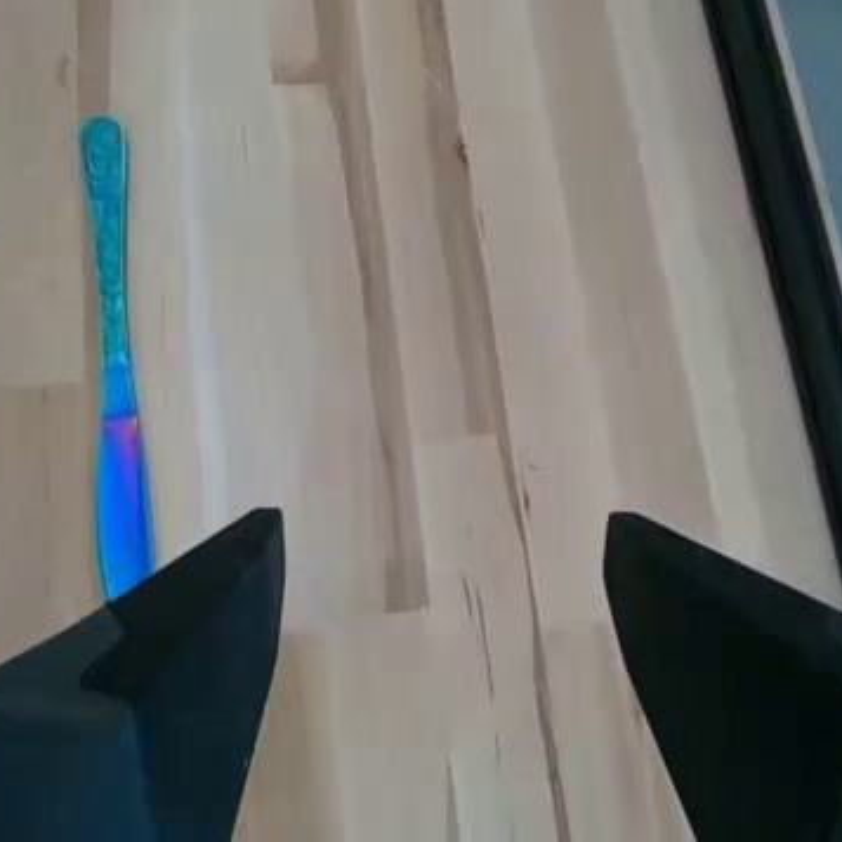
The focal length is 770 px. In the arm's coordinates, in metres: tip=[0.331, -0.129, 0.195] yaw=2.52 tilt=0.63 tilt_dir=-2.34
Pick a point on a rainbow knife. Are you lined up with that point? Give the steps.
Rainbow knife: at (128, 538)
Spot straight below the gripper: (358, 600)
Offset right in the picture ~ -0.089 m
Offset up in the picture ~ 0.023 m
Picture right, in the arm's axes = (cos(yaw), sin(yaw)) = (cos(2.52), sin(2.52)) = (-0.813, 0.582)
Picture up, in the arm's axes = (-sin(yaw), cos(yaw)) = (-0.582, -0.813)
Move = offset right * picture right + offset up * picture up = -0.089 * (-0.813, 0.582) + 0.023 * (-0.582, -0.813) = (0.059, -0.070) m
New position = tip + move = (0.331, -0.129) + (0.059, -0.070) = (0.390, -0.199) m
Distance to move = sqrt(0.059**2 + (-0.070)**2) = 0.092 m
Lined up (within 0.02 m)? 0.092 >= 0.02, so no
